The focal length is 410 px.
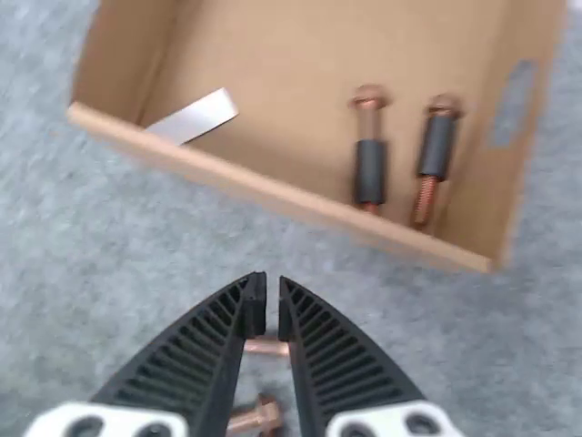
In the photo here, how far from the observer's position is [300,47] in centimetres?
24.3

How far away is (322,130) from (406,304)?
0.111m

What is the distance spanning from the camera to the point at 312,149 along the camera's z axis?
23.7 centimetres

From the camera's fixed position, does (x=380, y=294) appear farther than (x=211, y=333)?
Yes

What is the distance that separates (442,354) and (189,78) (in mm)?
213

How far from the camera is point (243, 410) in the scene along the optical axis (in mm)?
224

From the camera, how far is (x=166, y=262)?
0.228 m

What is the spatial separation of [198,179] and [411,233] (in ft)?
0.381

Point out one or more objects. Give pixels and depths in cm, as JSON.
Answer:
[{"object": "pale strip", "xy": [192, 119], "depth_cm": 23.3}, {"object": "copper shank", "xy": [265, 346], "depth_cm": 21.7}]

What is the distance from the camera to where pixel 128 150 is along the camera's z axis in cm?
20.6

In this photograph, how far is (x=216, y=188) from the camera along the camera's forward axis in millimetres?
229

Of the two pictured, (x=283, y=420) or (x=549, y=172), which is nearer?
(x=283, y=420)

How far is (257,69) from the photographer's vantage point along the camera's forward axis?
24.0cm

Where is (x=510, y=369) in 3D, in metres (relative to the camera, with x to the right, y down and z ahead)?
(0.120, 0.086, 0.235)

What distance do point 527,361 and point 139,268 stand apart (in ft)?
0.741

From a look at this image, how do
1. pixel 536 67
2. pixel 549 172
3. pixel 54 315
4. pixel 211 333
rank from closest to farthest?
pixel 211 333
pixel 536 67
pixel 54 315
pixel 549 172

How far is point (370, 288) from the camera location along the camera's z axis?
0.234m

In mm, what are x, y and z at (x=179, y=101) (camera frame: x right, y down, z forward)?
(-69, -67, 234)
